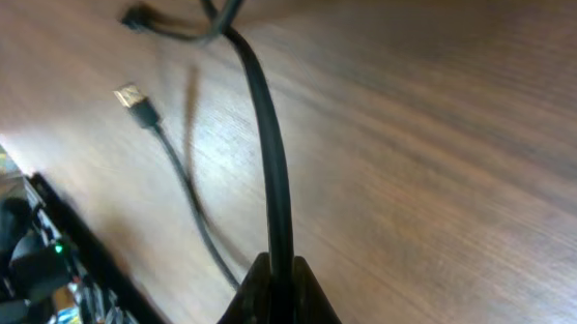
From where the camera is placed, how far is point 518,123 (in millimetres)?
112

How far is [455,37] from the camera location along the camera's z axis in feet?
0.38

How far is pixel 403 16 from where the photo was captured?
0.13 metres

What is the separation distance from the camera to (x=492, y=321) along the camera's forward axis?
5.45 inches

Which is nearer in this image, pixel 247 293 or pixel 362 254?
pixel 247 293

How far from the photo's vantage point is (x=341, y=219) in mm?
174

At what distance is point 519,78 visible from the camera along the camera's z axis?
10.9 centimetres

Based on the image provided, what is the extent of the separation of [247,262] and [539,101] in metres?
0.20

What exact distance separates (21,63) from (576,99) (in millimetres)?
595

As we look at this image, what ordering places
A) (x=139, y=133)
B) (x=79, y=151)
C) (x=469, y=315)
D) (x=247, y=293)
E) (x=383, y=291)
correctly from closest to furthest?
(x=247, y=293), (x=469, y=315), (x=383, y=291), (x=139, y=133), (x=79, y=151)

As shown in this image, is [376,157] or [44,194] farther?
[44,194]

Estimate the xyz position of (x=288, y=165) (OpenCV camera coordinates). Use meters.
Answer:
(0.000, 0.002, 0.187)

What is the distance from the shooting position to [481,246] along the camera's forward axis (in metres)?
0.13

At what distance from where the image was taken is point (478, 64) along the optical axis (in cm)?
11.5

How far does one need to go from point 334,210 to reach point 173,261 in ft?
0.69

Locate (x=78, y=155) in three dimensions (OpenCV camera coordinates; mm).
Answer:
(-261, -8, 412)

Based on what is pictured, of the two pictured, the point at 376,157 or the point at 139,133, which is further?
the point at 139,133

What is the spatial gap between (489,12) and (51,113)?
501 mm

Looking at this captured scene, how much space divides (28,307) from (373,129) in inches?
19.08

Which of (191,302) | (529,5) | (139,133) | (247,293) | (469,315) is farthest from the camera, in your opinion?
(191,302)

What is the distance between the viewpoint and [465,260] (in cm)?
13.8

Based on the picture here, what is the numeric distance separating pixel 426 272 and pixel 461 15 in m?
0.11

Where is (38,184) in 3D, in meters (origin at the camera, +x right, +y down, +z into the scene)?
(-0.424, 0.039, 0.564)
